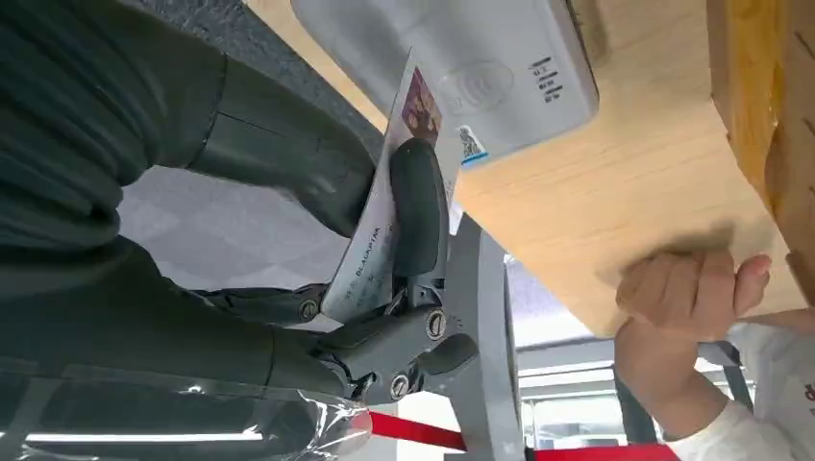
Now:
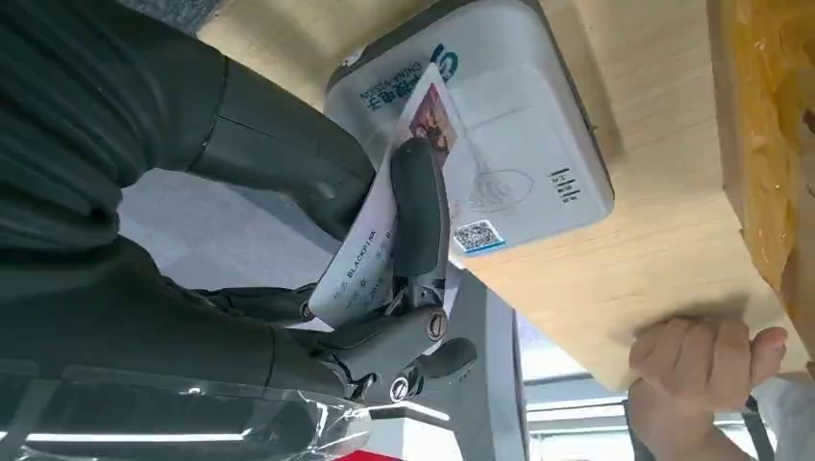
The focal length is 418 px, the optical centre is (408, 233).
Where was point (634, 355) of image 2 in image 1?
[622, 293]
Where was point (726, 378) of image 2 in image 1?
[709, 308]
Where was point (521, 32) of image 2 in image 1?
out of view
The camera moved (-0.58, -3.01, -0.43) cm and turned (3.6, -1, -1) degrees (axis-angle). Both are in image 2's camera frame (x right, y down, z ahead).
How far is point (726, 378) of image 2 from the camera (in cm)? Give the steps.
Match in image 1: (709, 308)
Lens distortion: small
With the camera's turn undone = (709, 308) rotated by (-3.6, 1, 1) degrees = (723, 342)
Parallax in y = 342 − 378 = -36 px
Pixels from centre = 342 − 233 = 109 px
Depth = (focal length × move down − pixels from centre × move ahead) ÷ parallax = (418 × (-3.01) − 109 × (-0.43)) ÷ (-36) = (-1258.18 − (-46.87)) ÷ (-36) = -1211.31 ÷ (-36) = 33.6 cm
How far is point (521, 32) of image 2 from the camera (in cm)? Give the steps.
Match in image 1: out of view, so can't triangulate
Estimated depth ≈ 12.2 cm
